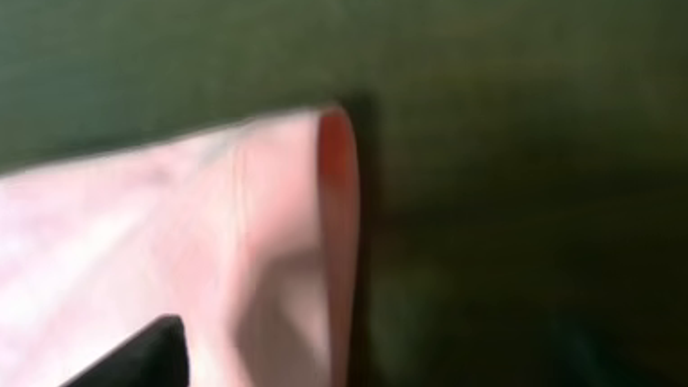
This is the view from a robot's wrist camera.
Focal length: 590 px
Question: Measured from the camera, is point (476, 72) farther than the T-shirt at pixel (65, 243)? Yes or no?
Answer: No.

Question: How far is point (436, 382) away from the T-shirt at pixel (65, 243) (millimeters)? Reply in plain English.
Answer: Estimated: 90 mm.

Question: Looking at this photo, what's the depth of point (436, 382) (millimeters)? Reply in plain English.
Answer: 106 mm, roughly.

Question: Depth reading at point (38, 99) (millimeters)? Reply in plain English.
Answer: The depth is 172 mm.

